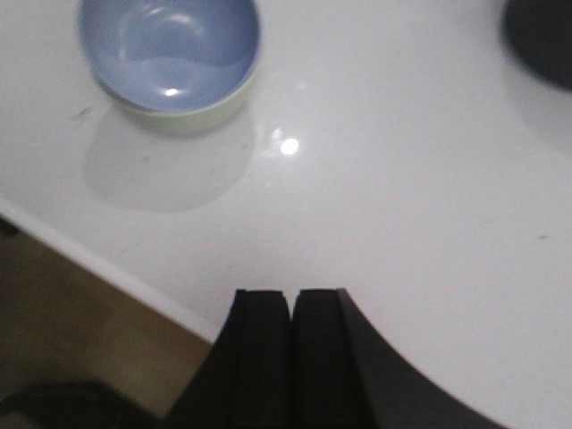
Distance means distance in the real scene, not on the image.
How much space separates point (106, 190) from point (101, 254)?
0.176 ft

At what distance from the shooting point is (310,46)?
0.434 meters

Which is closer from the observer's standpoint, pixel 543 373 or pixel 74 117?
pixel 543 373

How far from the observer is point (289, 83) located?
0.412 metres

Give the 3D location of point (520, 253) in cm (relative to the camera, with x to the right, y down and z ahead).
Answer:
(18.6, 3.9, 34.8)

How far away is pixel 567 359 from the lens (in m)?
0.314

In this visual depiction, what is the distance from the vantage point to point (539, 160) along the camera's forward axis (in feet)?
1.273

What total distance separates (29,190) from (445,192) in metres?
0.336

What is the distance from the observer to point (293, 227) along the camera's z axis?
34.8 centimetres

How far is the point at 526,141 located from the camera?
1.300 feet

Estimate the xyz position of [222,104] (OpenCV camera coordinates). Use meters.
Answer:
(-0.046, -0.076, 0.334)

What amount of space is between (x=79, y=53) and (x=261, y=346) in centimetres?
41.1

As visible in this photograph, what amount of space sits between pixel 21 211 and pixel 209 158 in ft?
0.494

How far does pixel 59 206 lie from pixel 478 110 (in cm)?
37.1

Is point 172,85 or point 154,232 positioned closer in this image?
point 154,232

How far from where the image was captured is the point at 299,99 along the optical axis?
15.93 inches

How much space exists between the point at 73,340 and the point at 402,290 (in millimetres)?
907

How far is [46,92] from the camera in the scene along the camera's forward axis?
0.393 m

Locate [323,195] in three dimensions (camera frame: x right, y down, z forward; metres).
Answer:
(0.033, -0.007, 0.362)

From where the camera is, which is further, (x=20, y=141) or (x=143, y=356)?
(x=143, y=356)

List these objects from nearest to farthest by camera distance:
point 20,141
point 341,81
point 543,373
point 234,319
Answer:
point 234,319, point 543,373, point 20,141, point 341,81

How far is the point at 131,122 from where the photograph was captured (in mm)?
384

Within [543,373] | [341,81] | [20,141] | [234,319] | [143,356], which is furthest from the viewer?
[143,356]
